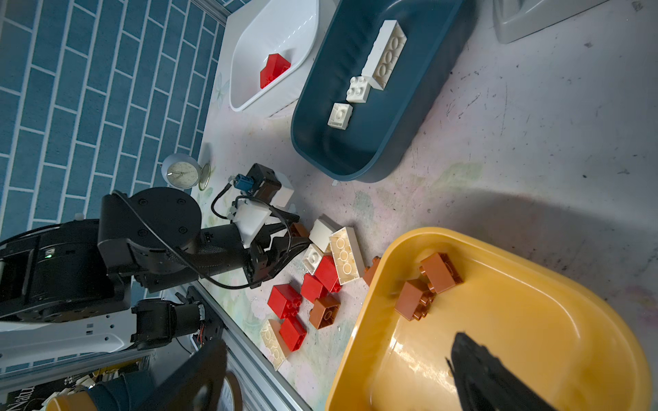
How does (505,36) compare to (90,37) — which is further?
(90,37)

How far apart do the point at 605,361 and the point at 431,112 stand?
243mm

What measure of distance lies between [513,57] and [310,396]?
0.46m

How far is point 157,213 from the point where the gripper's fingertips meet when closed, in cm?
17.7

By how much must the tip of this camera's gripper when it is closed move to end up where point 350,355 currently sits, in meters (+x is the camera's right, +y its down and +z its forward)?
(0.017, 0.079, 0.135)

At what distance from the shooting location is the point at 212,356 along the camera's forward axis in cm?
8.5

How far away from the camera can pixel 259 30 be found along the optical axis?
0.46 m

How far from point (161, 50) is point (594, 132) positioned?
2.972 feet

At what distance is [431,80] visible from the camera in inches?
9.24

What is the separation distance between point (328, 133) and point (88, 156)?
648 millimetres

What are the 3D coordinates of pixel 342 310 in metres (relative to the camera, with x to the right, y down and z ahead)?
(0.011, 0.122, 0.316)

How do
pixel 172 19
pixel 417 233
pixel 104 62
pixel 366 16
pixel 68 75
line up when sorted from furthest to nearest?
pixel 172 19 → pixel 104 62 → pixel 68 75 → pixel 366 16 → pixel 417 233

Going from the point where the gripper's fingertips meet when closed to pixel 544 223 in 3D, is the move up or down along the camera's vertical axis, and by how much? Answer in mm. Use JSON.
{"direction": "up", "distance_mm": 44}

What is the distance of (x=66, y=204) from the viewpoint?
1.874ft

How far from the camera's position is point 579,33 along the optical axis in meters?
0.20

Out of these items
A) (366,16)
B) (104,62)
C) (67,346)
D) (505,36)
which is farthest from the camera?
(104,62)

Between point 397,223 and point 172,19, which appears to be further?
point 172,19

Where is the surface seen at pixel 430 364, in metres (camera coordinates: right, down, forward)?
(0.099, 0.144, 0.237)

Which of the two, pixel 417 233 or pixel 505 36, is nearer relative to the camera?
pixel 417 233

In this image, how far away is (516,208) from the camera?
0.21 meters

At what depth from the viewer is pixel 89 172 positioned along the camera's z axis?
589 millimetres

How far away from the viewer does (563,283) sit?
141 millimetres

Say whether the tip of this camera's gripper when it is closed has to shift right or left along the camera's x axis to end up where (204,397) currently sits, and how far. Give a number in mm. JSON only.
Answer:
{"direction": "left", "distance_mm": 45}

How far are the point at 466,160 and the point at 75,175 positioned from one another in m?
0.85

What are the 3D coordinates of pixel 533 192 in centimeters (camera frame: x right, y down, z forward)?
(17.7, -1.9, 20.6)

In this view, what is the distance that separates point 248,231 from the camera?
0.894ft

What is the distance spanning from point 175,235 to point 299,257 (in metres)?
0.21
